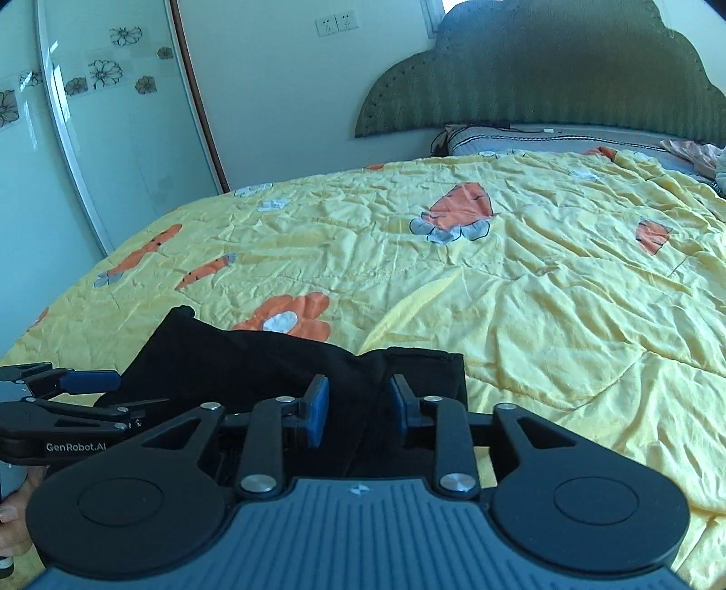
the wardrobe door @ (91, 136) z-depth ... 31.8 inches.
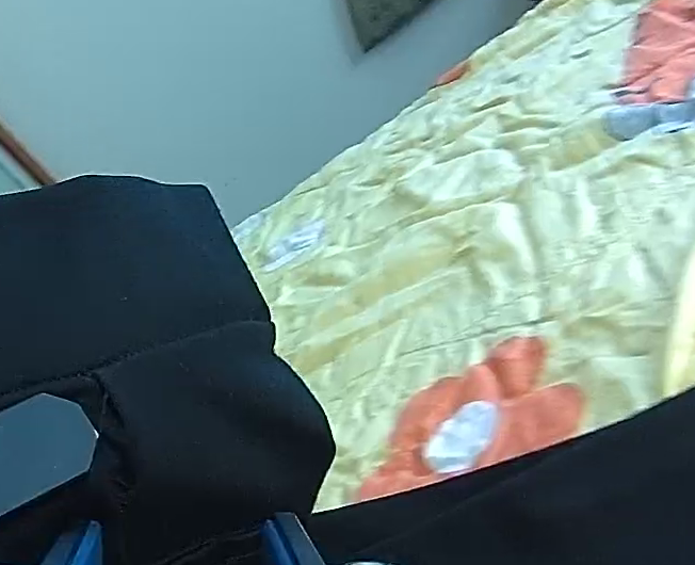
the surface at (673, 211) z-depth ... 12.5 inches.
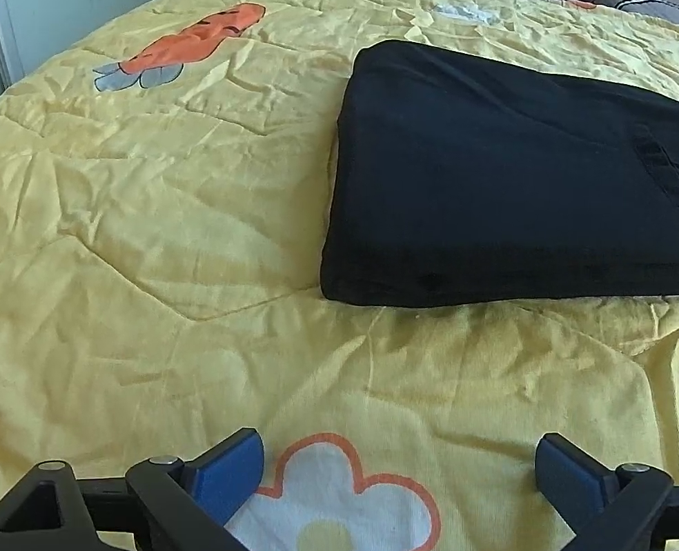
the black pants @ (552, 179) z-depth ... 8.5 inches.
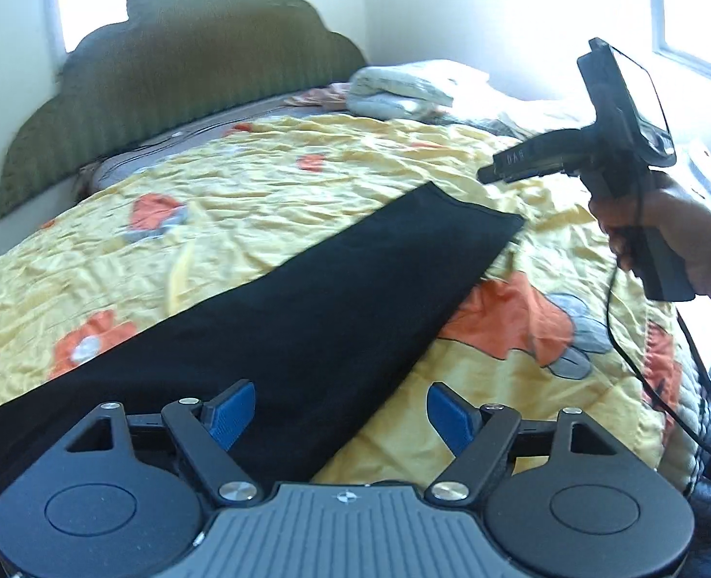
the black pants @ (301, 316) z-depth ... 10.2 inches.
